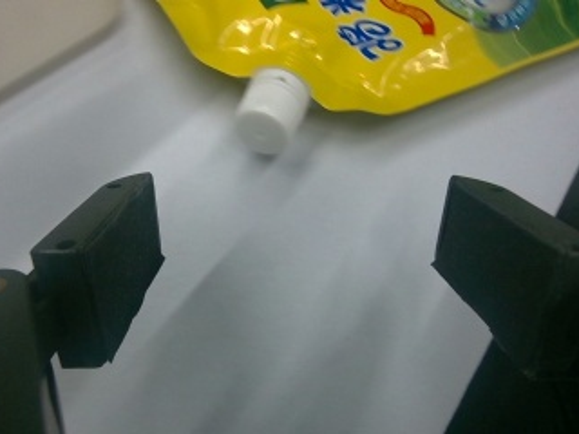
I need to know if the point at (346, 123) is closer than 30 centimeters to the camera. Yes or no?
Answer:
Yes.
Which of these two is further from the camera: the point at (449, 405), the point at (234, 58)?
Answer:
point at (234, 58)
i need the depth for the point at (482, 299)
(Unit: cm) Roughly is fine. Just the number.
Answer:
9
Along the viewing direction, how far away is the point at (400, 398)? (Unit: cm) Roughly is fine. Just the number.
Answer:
10
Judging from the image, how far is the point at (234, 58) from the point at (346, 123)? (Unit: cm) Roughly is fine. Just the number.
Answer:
5
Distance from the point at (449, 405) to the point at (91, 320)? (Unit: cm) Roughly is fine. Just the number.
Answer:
9
